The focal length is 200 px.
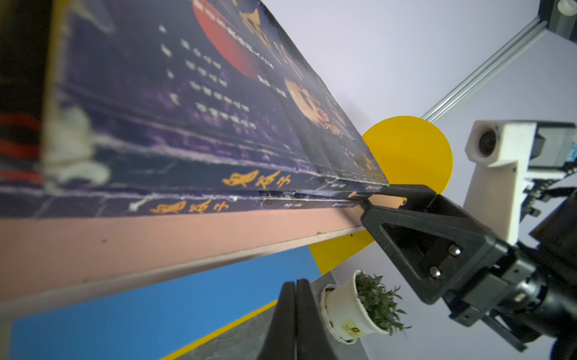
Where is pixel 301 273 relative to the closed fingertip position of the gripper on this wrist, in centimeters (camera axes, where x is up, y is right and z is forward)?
(-16.2, 2.3, 38.7)

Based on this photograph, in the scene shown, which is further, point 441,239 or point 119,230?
point 441,239

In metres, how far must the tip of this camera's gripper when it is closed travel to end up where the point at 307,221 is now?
0.05

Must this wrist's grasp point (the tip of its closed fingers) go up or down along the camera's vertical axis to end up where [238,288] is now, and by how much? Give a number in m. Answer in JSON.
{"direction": "down", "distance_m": 0.132}

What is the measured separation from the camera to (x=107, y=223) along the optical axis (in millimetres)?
62

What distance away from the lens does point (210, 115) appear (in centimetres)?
6.1

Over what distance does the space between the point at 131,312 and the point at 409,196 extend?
0.34 m

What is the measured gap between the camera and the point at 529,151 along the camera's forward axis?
135 millimetres

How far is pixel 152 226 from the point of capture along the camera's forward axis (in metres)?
0.07

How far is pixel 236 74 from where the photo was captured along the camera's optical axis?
8.4 cm

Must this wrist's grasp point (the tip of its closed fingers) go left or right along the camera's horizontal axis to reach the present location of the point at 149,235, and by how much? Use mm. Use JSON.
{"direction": "left", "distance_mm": 47}

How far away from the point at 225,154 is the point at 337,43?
0.46m

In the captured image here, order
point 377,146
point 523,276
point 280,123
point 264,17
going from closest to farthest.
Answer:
point 280,123 < point 523,276 < point 264,17 < point 377,146

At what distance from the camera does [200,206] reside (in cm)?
8.0

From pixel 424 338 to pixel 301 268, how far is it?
1.648 feet

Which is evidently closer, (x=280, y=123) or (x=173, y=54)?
(x=173, y=54)

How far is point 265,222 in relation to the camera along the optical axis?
0.11m

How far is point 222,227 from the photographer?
8.9 cm

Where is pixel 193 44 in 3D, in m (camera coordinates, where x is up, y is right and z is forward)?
(0.043, -0.034, 0.069)

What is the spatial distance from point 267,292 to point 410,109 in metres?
0.65

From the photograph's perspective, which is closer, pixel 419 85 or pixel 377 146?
pixel 377 146

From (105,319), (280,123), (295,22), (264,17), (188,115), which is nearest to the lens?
(188,115)

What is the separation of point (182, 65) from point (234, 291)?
365 millimetres

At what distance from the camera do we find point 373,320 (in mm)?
556

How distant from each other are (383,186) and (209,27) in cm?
16.6

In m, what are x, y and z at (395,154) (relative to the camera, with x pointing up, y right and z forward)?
(0.045, 0.222, 0.438)

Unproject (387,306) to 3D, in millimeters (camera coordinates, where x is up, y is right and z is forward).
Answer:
(-331, 261, 556)
